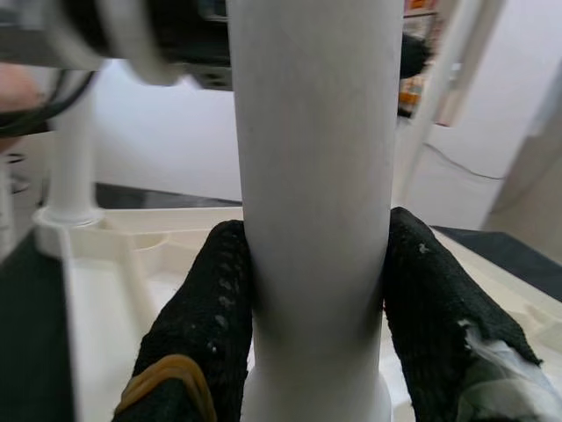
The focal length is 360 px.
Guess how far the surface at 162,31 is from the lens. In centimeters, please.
11
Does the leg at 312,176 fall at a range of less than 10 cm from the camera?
yes
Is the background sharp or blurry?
Blurry
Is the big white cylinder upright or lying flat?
Upright
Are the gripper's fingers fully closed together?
No, they're apart, around a white cylinder
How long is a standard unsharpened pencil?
A standard unsharpened pencil is about 19 cm long.
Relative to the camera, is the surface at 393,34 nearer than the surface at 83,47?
yes
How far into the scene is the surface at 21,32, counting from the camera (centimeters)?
14
